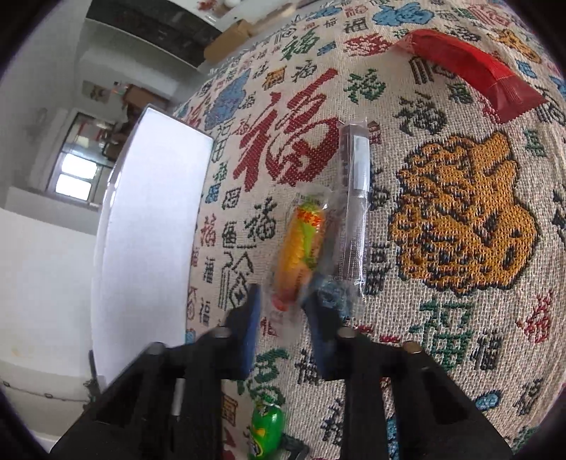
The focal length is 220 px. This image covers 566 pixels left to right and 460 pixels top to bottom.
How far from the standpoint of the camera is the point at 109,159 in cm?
324.1

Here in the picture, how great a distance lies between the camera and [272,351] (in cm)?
13.9

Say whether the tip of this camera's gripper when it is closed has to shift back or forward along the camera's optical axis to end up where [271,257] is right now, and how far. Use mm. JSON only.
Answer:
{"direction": "forward", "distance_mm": 28}

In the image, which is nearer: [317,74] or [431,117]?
[431,117]

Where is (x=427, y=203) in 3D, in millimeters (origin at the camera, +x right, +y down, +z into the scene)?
(79, -16, 96)

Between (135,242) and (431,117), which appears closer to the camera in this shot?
(431,117)

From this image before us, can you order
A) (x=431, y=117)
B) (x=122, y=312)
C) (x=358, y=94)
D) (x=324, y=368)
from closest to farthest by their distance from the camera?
(x=324, y=368) < (x=431, y=117) < (x=358, y=94) < (x=122, y=312)

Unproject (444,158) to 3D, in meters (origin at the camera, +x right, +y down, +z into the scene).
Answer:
(0.093, -0.043, 0.092)

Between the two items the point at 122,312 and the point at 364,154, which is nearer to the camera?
the point at 364,154

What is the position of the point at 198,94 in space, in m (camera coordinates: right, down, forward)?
(-0.168, -0.289, 0.361)

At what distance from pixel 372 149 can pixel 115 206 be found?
0.731ft

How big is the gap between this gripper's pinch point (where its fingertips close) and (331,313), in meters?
0.042

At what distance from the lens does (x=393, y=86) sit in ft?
0.379

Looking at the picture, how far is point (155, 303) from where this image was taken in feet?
0.637

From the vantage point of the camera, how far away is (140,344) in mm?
172

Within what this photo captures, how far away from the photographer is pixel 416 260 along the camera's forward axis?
9.6 cm

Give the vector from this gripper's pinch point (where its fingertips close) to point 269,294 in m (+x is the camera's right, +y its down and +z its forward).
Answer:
(-0.008, 0.006, 0.022)

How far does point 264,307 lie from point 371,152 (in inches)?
5.05

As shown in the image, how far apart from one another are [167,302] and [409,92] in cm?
29.0

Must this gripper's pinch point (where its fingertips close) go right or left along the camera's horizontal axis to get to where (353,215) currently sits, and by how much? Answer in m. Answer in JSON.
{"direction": "right", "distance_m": 0.038}

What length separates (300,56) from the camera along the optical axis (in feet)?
0.617

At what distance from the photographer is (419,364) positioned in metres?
0.057

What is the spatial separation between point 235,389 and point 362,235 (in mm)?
164

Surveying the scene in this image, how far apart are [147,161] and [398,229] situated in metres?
0.236

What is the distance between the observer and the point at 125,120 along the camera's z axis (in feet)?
9.112

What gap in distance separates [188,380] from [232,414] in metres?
0.156

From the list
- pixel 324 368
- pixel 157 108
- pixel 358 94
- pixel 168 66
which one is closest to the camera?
pixel 324 368
